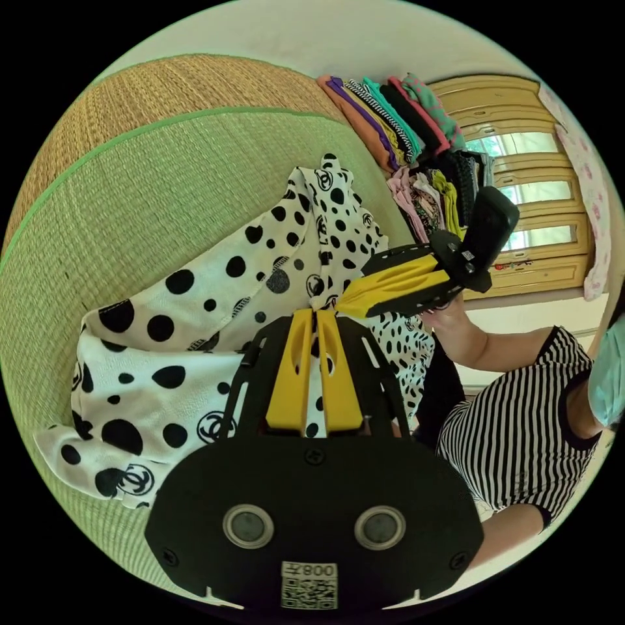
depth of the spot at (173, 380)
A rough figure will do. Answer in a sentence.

In camera coordinates, the spot at (173, 380) has a depth of 0.10 m.

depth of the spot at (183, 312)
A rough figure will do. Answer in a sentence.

In camera coordinates, the spot at (183, 312) has a depth of 0.12 m.

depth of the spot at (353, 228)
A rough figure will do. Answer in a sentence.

In camera coordinates, the spot at (353, 228) has a depth of 0.28 m.

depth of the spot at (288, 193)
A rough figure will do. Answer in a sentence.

In camera coordinates, the spot at (288, 193) has a depth of 0.20 m.

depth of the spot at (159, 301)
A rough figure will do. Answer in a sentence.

In camera coordinates, the spot at (159, 301) has a depth of 0.10 m.

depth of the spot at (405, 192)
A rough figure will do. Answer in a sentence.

In camera coordinates, the spot at (405, 192) has a depth of 0.53 m.

